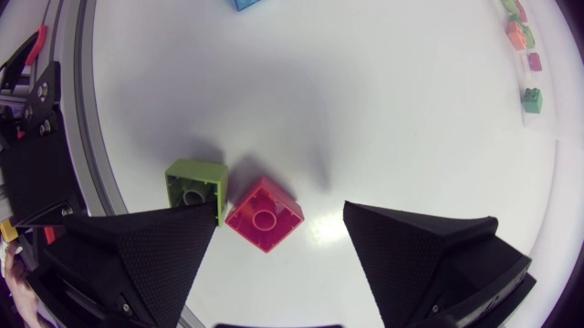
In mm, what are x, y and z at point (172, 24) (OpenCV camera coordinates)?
(-77, -89, 107)

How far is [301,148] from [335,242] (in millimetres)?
74

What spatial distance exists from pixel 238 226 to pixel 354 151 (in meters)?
0.084

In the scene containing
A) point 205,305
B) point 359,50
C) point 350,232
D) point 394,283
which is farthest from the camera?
point 205,305

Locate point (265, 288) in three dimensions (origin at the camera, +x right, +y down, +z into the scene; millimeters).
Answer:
(-15, 110, 142)

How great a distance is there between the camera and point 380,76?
0.120m

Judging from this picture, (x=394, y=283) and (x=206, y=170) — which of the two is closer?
(x=394, y=283)

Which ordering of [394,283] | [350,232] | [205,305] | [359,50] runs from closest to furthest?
[394,283] → [350,232] → [359,50] → [205,305]

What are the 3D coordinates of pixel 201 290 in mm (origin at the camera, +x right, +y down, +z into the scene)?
(-72, 119, 141)

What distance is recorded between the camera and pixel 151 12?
0.104 metres

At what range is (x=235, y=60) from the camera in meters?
0.115

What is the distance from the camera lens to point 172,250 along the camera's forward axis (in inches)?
2.35

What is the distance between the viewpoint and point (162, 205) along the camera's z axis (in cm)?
12.7

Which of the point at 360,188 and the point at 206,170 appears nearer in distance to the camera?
the point at 206,170

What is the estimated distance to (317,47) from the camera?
0.116 meters

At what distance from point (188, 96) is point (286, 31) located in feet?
0.240

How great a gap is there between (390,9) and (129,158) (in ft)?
0.727

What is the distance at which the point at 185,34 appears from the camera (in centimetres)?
11.0

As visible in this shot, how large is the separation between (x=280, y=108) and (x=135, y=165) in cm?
11.0

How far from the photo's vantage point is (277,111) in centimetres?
12.1

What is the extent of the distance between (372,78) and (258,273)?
162 mm

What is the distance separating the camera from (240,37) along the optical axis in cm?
11.3

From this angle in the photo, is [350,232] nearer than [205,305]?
Yes
